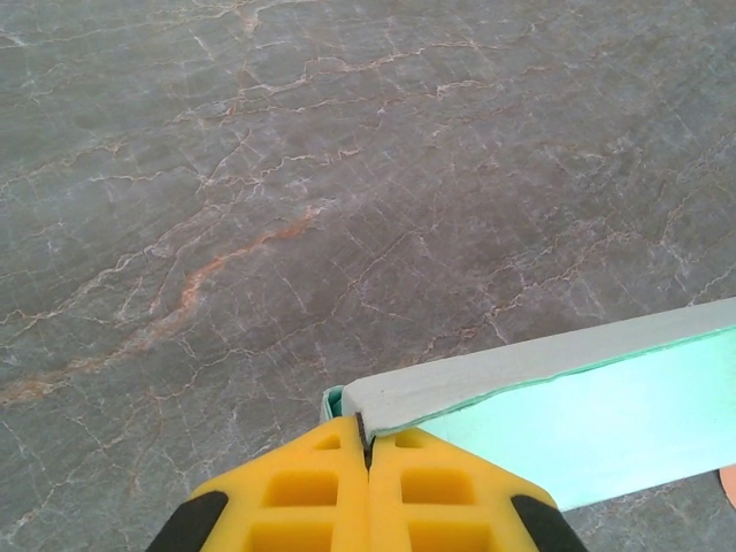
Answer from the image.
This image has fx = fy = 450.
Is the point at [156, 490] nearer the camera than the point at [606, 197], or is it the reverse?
The point at [156, 490]
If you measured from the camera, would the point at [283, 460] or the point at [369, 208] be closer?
The point at [283, 460]
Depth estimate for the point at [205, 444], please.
Around 0.194 m
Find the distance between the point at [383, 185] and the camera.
Around 0.271 m
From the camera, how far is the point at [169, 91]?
Around 0.269 m
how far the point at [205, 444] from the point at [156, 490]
Around 0.025 m
